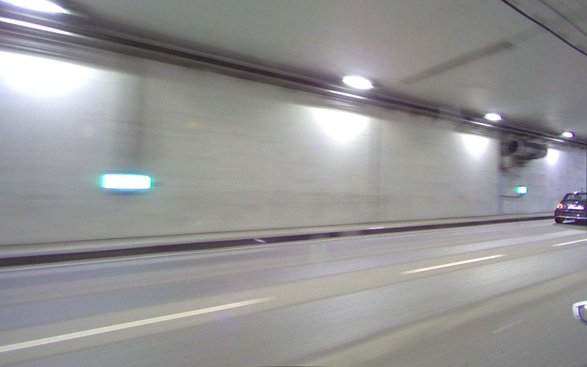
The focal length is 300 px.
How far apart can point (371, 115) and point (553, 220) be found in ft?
32.4

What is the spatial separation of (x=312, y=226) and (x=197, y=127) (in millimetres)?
4231

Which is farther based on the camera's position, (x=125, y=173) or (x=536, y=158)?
(x=536, y=158)

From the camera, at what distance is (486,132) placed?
15769 mm

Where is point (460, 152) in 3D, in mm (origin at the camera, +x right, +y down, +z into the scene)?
(7965, -1525, 14532)

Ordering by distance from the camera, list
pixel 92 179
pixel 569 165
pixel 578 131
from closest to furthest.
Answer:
pixel 92 179 → pixel 578 131 → pixel 569 165

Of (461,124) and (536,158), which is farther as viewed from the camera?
(536,158)

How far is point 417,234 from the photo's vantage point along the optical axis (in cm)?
907

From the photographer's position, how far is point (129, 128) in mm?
7375

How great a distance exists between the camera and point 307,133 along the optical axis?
10.0m

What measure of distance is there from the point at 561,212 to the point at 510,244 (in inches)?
331

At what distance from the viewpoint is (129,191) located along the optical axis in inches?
292

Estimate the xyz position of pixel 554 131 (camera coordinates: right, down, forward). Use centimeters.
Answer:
(1703, -340, 1980)

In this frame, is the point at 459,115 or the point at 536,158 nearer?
the point at 459,115

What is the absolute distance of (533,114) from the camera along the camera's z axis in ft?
50.4

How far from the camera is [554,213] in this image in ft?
43.5

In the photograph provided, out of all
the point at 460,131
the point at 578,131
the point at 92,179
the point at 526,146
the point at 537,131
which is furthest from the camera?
the point at 578,131

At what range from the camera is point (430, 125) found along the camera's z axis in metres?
13.4

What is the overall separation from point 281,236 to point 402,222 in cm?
482

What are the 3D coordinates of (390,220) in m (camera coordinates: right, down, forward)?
(3.44, 1.20, 10.94)

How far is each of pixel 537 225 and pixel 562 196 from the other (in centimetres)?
318

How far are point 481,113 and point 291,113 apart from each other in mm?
10936

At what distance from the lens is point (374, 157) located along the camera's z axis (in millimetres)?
11651
